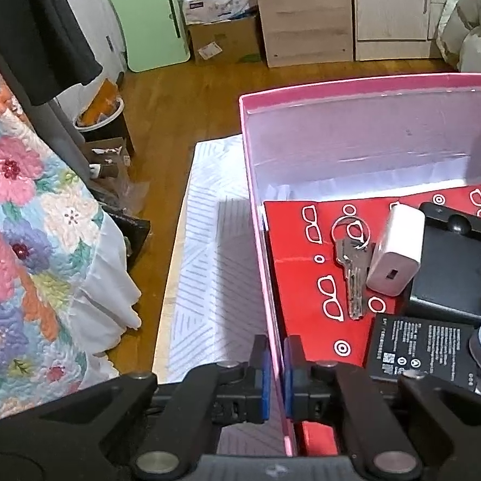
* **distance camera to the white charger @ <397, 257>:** 0.216 m
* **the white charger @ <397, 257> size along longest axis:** 0.056 m
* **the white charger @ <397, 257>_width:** 0.026 m
